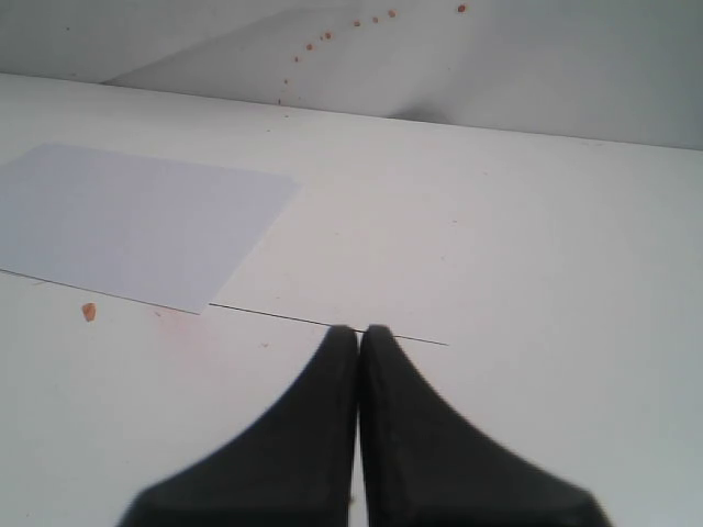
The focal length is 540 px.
What's the camera's distance to point 421,474 in cm? Use a full sentence.
Point 421,474 appears at a camera distance of 6.1 cm.
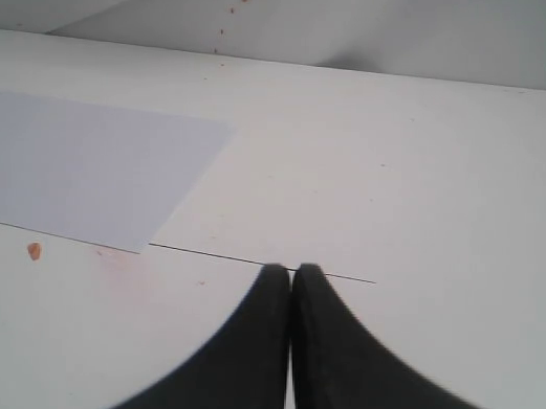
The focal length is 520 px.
What's the camera's distance to point 93,286 in cm? Use a full sentence.
Point 93,286 appears at a camera distance of 36.0 cm.
